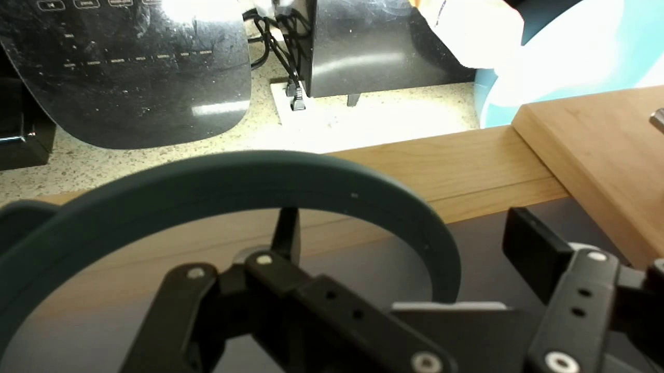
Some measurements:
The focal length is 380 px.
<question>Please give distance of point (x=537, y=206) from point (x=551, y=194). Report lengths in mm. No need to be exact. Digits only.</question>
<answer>15</answer>
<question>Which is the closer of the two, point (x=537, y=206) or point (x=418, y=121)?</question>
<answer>point (x=537, y=206)</answer>
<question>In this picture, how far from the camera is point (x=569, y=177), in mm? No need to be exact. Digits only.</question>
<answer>229</answer>
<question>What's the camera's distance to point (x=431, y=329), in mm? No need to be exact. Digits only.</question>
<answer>87</answer>
